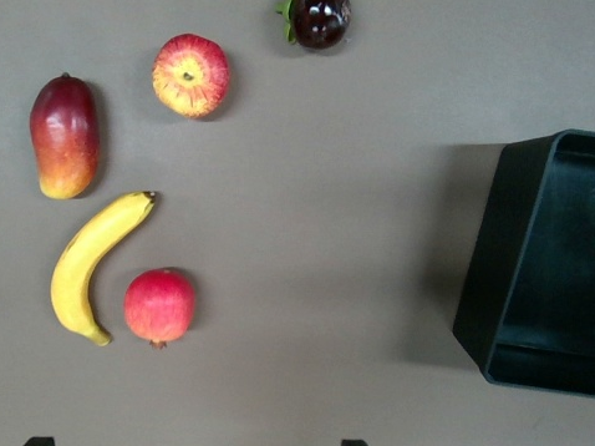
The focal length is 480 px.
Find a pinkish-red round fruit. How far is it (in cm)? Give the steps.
Position in the image: (158, 298)
Edge pixels: (139, 335), (180, 274)
Span in pixels = sqrt((180 - 139)^2 + (335 - 274)^2) = 73 px
Actual span ≈ 7.8 cm
Depth = focal length * actual span / span in pixels = 480 * 7.8 / 73 = 51.3 cm
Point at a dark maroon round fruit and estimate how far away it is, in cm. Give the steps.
Position in the image: (321, 8)
Edge pixels: (290, 13), (350, 13)
Span in pixels = 350 - 290 = 60 px
Actual span ≈ 5.5 cm
Depth = focal length * actual span / span in pixels = 480 * 5.5 / 60 = 44.0 cm
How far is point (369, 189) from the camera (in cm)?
52.6
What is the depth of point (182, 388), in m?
0.60
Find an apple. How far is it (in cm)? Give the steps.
Position in the image: (189, 67)
Edge pixels: (156, 57), (226, 93)
Span in pixels = sqrt((226 - 156)^2 + (93 - 57)^2) = 79 px
Actual span ≈ 7.2 cm
Depth = focal length * actual span / span in pixels = 480 * 7.2 / 79 = 43.7 cm
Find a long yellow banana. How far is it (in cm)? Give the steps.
Position in the image: (122, 214)
Edge pixels: (73, 331), (116, 200)
Span in pixels = sqrt((116 - 73)^2 + (331 - 200)^2) = 138 px
Actual span ≈ 16.0 cm
Depth = focal length * actual span / span in pixels = 480 * 16.0 / 138 = 55.7 cm
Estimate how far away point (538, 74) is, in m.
0.49
